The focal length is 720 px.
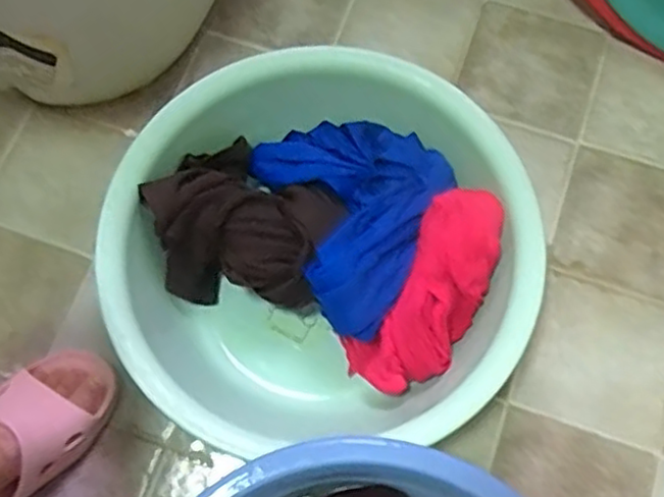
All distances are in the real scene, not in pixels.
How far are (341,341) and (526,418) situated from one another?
196 millimetres

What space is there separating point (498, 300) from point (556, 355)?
129 mm

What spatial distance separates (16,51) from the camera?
735 millimetres

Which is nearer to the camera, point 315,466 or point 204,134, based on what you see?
point 315,466

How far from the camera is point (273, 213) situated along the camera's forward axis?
656mm

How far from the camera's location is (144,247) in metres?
0.685

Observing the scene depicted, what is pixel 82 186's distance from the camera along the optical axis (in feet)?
2.568

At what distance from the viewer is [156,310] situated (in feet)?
2.258

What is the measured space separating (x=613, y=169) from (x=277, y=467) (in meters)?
0.506

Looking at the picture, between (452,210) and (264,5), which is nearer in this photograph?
(452,210)

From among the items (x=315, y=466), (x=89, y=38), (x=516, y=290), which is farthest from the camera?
(x=89, y=38)

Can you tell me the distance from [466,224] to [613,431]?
263mm

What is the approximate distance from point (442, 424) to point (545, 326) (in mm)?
208

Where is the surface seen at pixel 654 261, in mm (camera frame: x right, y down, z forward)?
(340, 13, 759)

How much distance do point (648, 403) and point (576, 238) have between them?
0.181m

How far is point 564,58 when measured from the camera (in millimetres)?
843

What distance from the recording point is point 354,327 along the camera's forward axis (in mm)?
661

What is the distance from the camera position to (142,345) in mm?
626

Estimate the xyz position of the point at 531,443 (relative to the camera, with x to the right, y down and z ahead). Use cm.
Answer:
(19.4, 18.9, 69.7)

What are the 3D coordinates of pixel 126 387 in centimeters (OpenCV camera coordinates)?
(-20.5, 13.9, 71.2)

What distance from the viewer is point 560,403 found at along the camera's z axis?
714mm

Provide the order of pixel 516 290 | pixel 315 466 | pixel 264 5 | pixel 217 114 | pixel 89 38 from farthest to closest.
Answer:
pixel 264 5 > pixel 89 38 > pixel 217 114 > pixel 516 290 > pixel 315 466

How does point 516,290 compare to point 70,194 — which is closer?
point 516,290
